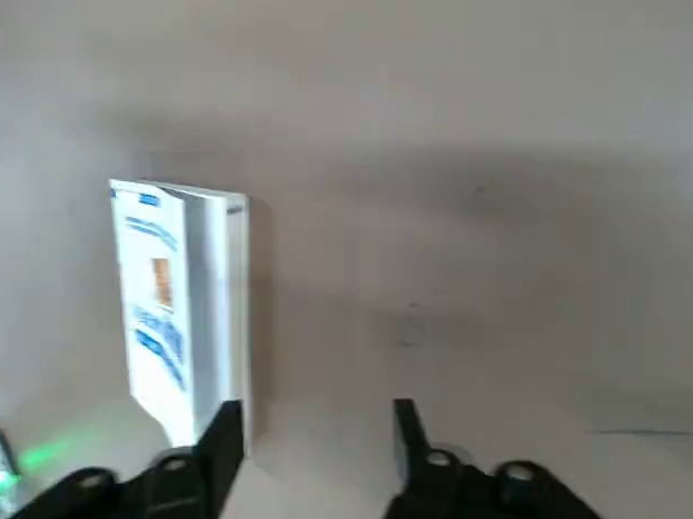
Q1. Which one is closer to the lens, pixel (612, 356) or the book at (175, 306), in this image? Answer in a sentence.
A1. The nearer one is pixel (612, 356).

Q2. For this image, determine the depth of pixel (498, 488). Answer in a sentence.
A2. I'd estimate 9.9 cm.

Q3. Let me check the distance from the book at (175, 306) to pixel (580, 83). Tell me briefly.
A3. Somewhere around 31.6 cm.

Q4. I need to know which is nearer the camera, pixel (389, 193) or pixel (343, 505). Answer in a sentence.
A4. Pixel (389, 193) is closest.

Q5. How much distance lies between pixel (612, 356) and pixel (7, 456), point to point? Tell me briefly.
A5. ~107.2 cm

Q6. what is distance of pixel (324, 497) to the camera
Answer in a sentence.
A6. I'd say 35.1 cm.

